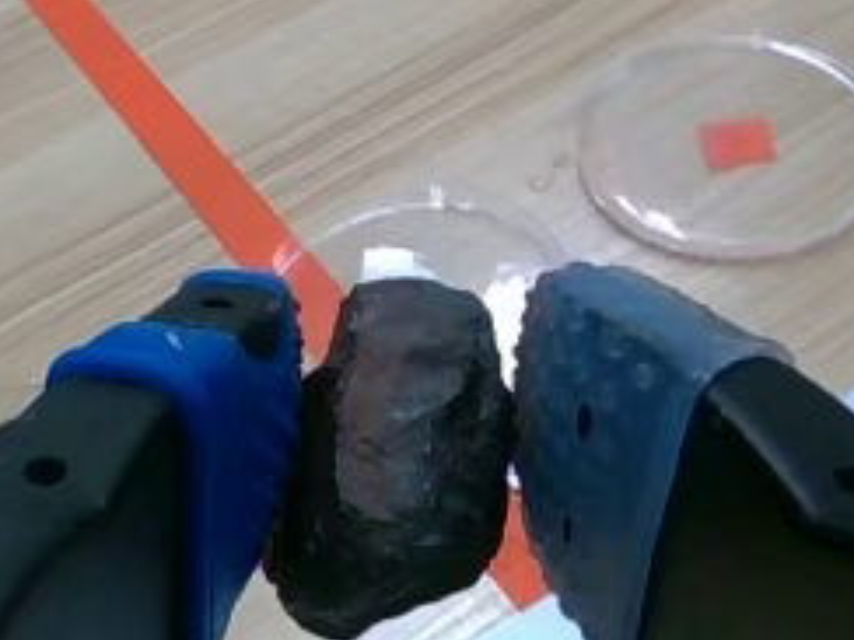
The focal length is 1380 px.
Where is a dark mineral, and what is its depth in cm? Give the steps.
Location: (393, 515)
Endpoints: (365, 628), (442, 284)
Size in the image = sqrt((442 - 365)**2 + (628 - 284)**2) = 353 px
Physical size ~ 3.6 cm
Distance from the camera = focal length * physical size / size in the image = 1380 * 3.6 / 353 = 14.1 cm
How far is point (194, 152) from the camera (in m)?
0.454
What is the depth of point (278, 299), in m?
0.138
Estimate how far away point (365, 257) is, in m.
0.397
